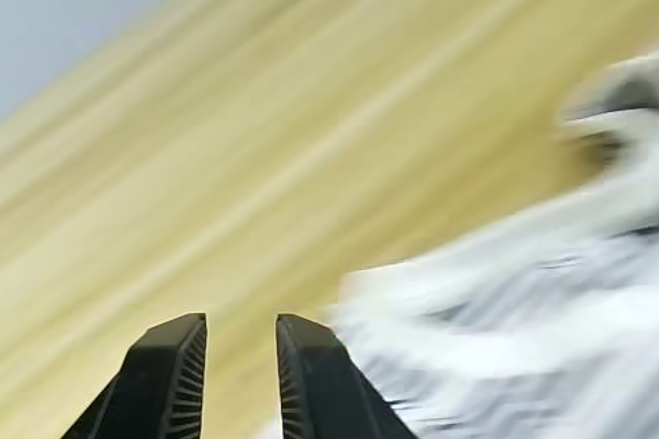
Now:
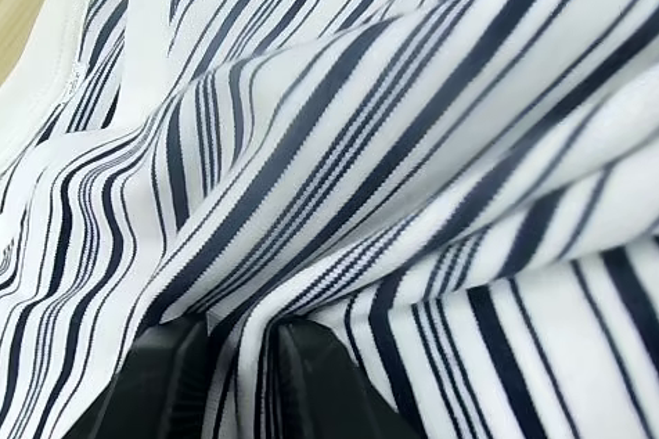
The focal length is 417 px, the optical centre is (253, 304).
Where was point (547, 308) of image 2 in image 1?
out of view
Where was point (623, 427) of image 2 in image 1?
out of view
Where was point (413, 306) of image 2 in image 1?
out of view
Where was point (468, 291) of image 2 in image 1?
out of view
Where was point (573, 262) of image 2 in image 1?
out of view
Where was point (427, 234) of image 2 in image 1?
out of view
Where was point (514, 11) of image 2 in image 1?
out of view
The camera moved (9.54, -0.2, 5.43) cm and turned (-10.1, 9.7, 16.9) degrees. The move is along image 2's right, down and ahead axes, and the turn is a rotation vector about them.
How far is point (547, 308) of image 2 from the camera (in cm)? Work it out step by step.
In image 1: out of view, so can't triangulate
Estimated depth: about 6.9 cm
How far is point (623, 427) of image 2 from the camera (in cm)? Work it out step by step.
In image 1: out of view, so can't triangulate
Estimated depth: about 6.3 cm
